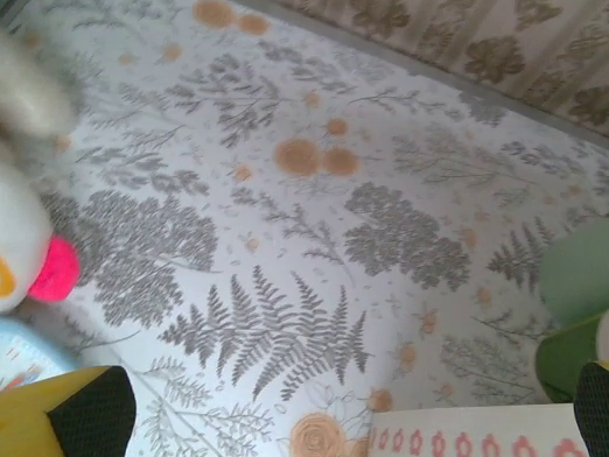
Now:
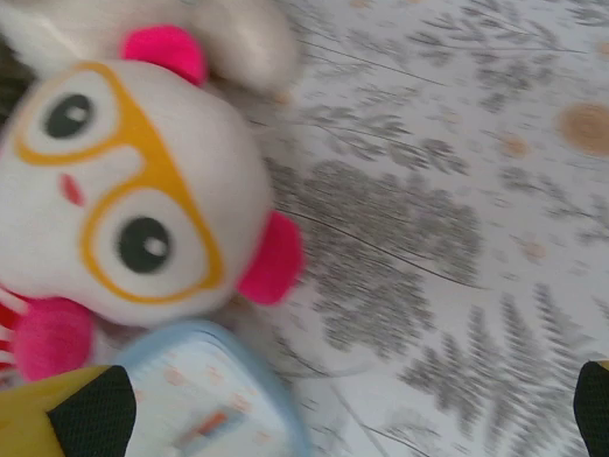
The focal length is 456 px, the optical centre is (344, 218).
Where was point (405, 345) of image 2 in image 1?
[161, 315]
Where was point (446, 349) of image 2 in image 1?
[191, 314]
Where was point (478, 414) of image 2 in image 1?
[211, 352]
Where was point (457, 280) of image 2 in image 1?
[199, 268]
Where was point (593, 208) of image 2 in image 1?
[293, 212]
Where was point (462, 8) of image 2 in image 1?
[210, 66]
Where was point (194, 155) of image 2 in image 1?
out of view
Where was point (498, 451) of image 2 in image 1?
[224, 372]
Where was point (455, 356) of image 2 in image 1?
[197, 318]
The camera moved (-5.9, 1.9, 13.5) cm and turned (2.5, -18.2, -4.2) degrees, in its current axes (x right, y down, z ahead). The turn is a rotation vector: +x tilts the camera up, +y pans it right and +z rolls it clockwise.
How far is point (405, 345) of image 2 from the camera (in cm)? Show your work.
Match in image 1: (161, 315)
Lens distortion: small
Without the rotation = (161, 315) rotated by (-2.5, 18.2, 4.2) degrees = (307, 321)
Parallax in x = 307 − 405 = -98 px
Pixels from centre = 307 − 344 = -37 px
Depth = (focal length × move right − pixels from centre × move ahead) / parallax = (456 × (-5.9) − (-37) × 13.5) / (-98) = (-2690.4 − (-499.5)) / (-98) = -2190.9 / (-98) = 22.4 cm
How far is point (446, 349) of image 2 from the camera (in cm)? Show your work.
Match in image 1: (191, 314)
Lens distortion: small
Without the rotation = (191, 314) rotated by (-2.5, 18.2, 4.2) degrees = (334, 323)
Parallax in x = 334 − 446 = -112 px
Pixels from centre = 334 − 344 = -10 px
Depth = (focal length × move right − pixels from centre × move ahead) / parallax = (456 × (-5.9) − (-10) × 13.5) / (-112) = (-2690.4 − (-135)) / (-112) = -2555.4 / (-112) = 22.8 cm
